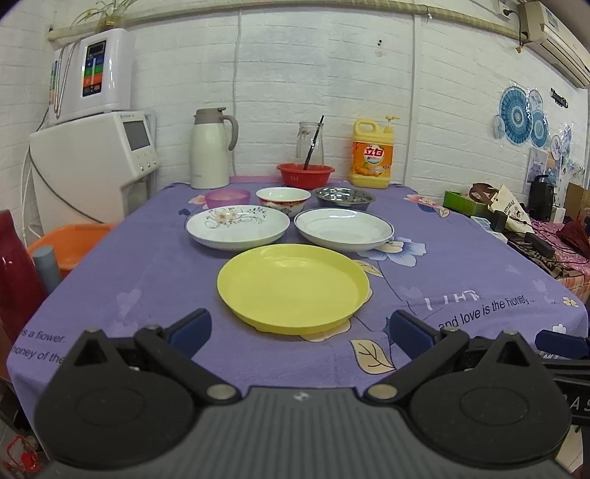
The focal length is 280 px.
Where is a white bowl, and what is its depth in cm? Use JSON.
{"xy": [240, 227], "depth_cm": 48.3}
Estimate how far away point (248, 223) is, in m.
0.495
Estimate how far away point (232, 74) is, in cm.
75.9
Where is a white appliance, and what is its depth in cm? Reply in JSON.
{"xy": [97, 162], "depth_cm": 58.6}
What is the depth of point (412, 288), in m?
0.335
